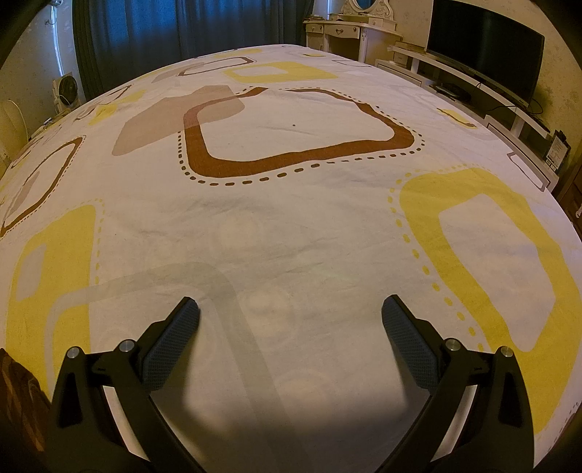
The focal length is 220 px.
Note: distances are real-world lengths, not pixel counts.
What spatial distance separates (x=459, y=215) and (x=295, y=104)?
22.4 cm

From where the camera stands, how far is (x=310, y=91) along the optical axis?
290 millimetres

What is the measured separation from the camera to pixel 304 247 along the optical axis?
0.122 m

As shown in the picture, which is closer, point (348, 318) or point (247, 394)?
point (247, 394)

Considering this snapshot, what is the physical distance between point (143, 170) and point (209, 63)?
0.704 meters

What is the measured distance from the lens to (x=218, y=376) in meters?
0.081

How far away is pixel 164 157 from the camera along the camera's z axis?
18.5cm

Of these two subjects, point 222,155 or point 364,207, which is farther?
point 222,155

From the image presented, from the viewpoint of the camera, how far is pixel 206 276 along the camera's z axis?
0.366 ft

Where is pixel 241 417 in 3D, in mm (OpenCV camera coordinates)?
(-21, 77, 70)

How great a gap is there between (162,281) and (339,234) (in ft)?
0.344

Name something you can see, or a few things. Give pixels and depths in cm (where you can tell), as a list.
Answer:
- lightly creased pale sheet (291, 233): 12.8 cm
- dark brown patterned cloth (18, 392)

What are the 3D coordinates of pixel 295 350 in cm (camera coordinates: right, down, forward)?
(0.2, 5.1, 9.0)

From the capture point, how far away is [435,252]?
11.8 centimetres

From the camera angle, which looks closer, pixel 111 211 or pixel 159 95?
pixel 111 211

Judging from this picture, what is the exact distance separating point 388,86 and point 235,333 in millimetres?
501

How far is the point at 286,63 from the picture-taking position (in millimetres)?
474

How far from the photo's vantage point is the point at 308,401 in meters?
0.075
